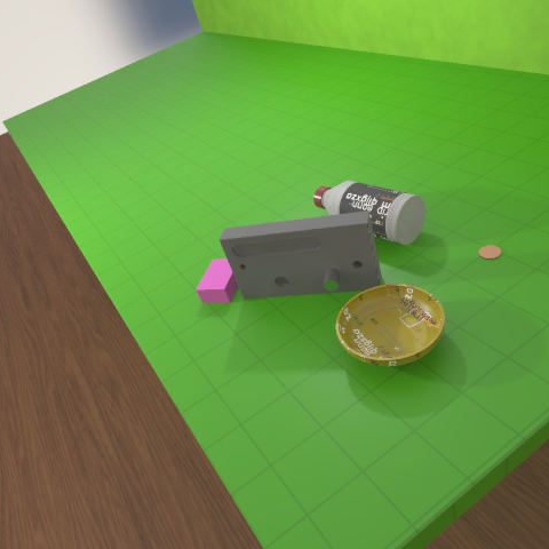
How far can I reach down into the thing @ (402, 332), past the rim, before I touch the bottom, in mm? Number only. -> 22
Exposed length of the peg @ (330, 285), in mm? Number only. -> 20
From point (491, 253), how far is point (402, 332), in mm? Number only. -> 152
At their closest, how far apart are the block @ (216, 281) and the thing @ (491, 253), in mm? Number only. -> 285
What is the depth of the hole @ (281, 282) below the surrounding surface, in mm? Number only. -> 5
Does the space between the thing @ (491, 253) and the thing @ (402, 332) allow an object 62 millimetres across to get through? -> Yes.
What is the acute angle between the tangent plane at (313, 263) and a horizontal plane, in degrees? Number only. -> 90
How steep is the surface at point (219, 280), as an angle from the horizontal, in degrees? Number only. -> 0
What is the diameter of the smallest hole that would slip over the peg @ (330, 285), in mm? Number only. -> 16
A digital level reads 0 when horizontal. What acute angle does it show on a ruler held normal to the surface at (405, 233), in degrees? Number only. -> 0
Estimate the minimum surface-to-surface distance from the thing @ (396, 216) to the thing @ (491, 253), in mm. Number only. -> 77
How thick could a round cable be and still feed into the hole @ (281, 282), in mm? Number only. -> 16
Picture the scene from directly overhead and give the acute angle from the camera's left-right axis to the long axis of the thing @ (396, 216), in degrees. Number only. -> 46
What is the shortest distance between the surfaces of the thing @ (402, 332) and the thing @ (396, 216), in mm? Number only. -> 87
